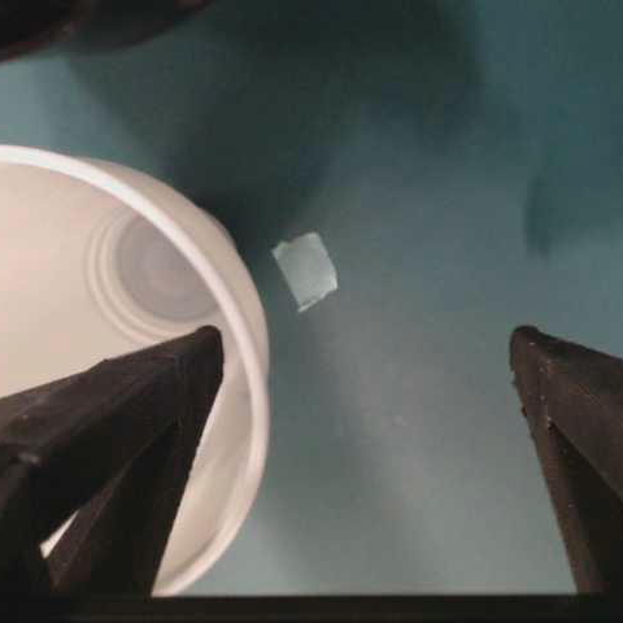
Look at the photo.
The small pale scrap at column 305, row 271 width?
About 0.5 in.
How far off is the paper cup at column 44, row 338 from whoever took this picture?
About 7.0 in.
